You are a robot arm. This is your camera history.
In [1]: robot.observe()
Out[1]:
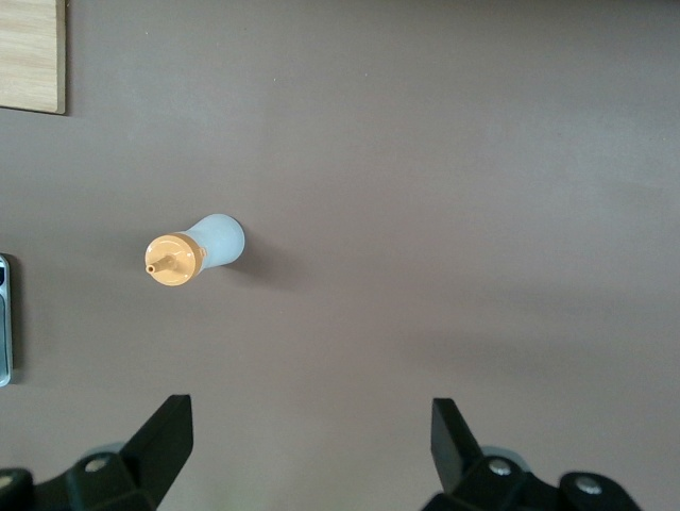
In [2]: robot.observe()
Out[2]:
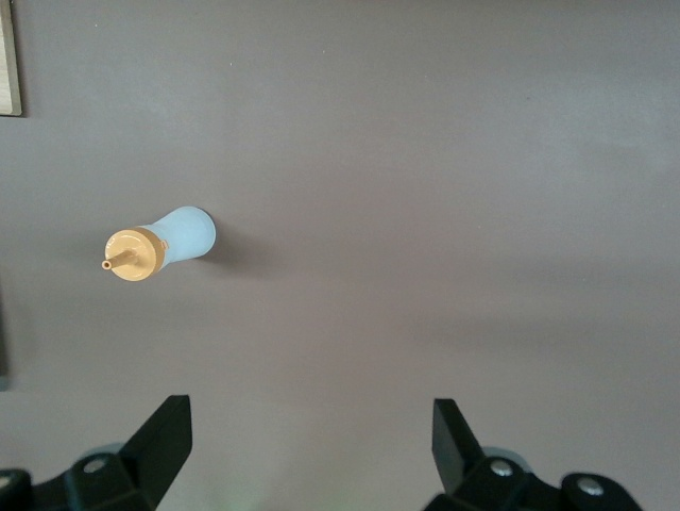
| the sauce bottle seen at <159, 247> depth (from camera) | 41.9 cm |
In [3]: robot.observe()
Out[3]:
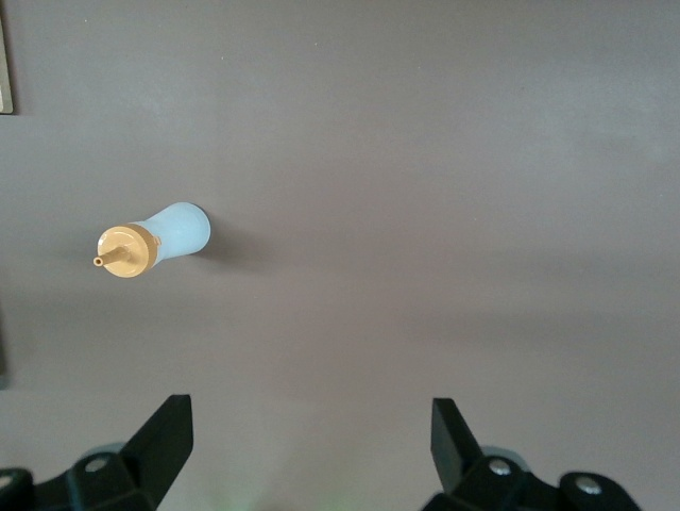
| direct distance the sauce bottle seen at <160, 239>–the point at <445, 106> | 37.5 cm |
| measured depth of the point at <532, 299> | 57.1 cm |
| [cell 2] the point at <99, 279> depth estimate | 59.0 cm |
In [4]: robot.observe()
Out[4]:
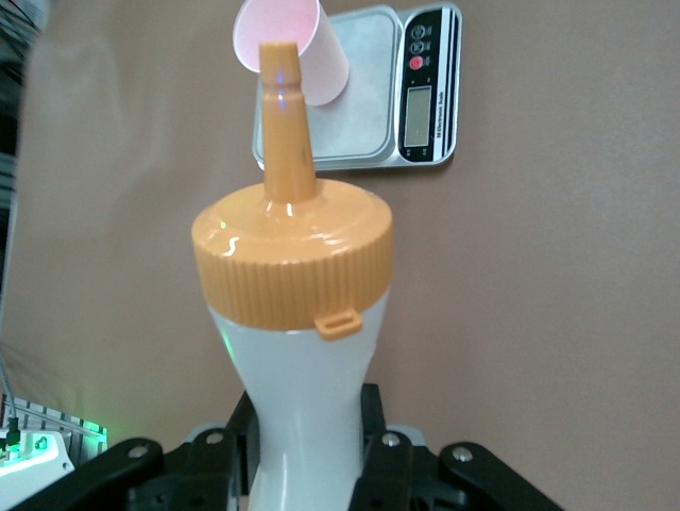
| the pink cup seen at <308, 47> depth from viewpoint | 29.9 cm |
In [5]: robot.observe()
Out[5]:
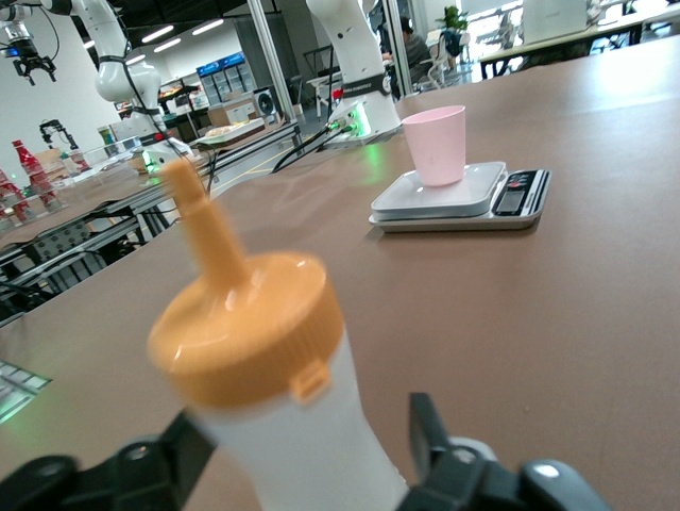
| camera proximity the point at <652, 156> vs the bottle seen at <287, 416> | the bottle seen at <287, 416> |
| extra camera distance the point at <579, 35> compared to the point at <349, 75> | 141.1 cm |
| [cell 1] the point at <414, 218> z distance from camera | 56.0 cm |
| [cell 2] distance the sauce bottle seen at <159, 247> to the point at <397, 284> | 31.0 cm |
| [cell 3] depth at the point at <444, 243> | 55.8 cm |
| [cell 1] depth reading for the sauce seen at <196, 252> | 42.2 cm |
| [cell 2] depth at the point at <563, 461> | 62.5 cm |
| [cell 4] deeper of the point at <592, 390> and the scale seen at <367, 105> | the scale seen at <367, 105> |
